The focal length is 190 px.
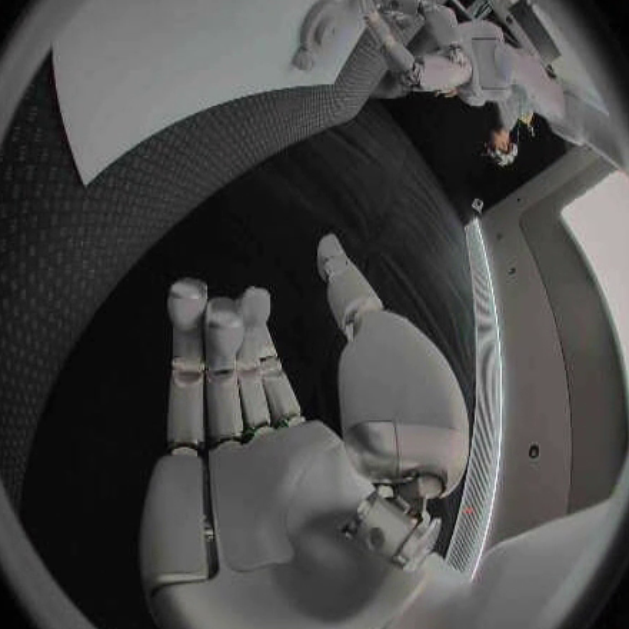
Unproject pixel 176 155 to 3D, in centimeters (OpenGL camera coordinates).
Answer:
(-12.3, 11.5, -12.1)

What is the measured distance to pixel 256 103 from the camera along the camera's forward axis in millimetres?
160

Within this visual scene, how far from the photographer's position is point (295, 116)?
253 millimetres

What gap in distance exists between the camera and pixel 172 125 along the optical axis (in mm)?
95

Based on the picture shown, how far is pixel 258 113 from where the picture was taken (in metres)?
0.176

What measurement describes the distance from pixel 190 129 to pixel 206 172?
65 mm

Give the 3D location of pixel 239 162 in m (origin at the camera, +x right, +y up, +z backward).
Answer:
(-0.104, 0.172, -0.225)

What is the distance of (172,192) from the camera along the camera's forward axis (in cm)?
14.8

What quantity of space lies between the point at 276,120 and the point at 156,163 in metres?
0.185

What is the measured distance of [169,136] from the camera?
0.101m

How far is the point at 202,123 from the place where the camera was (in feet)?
0.399

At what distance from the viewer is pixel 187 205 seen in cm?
18.7

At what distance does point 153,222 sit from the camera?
148 mm

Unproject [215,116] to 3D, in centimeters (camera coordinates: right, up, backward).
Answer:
(-9.2, 15.0, -12.8)
